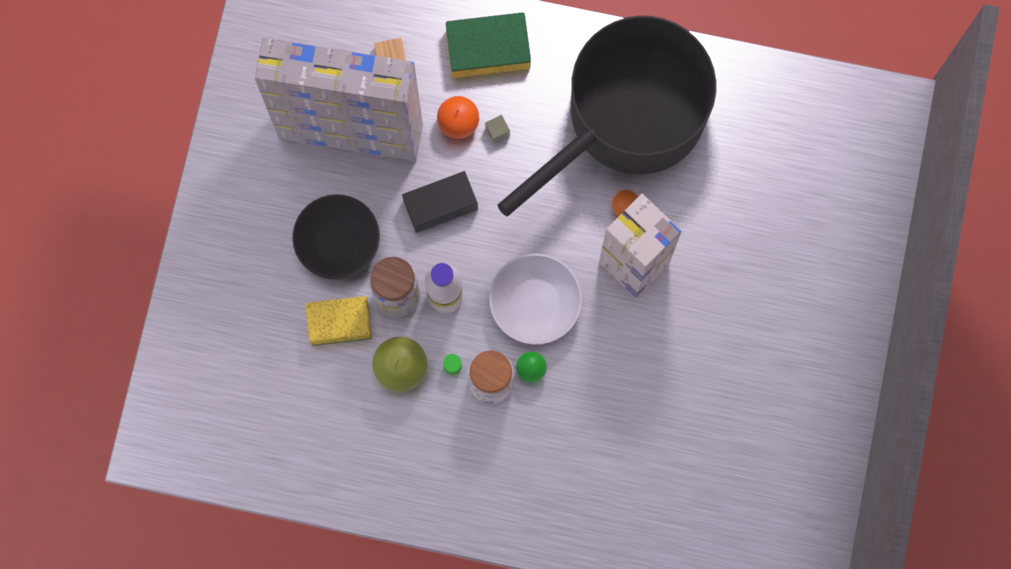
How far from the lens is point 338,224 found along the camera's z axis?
2869 mm

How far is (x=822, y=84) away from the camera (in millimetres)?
2915

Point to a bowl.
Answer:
(336, 237)

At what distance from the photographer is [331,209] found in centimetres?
286.3

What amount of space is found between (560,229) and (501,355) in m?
0.23

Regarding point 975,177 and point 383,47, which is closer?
point 383,47

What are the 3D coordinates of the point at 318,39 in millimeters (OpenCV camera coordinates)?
(-269, -352, 2928)

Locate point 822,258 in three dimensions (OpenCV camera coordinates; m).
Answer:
(0.446, -0.037, 2.864)

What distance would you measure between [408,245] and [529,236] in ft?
0.56

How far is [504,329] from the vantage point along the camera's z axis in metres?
2.81

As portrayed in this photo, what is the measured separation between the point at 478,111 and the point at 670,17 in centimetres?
86.4

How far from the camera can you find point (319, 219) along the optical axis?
2.87 m

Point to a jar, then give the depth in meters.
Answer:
(490,377), 2.733 meters

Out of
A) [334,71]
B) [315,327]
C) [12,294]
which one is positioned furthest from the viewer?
[12,294]

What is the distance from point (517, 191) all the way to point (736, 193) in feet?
1.12

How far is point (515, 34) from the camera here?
9.483 feet

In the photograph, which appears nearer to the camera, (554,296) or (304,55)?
(304,55)

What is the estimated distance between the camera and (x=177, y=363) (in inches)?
111.56

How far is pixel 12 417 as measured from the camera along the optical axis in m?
3.49
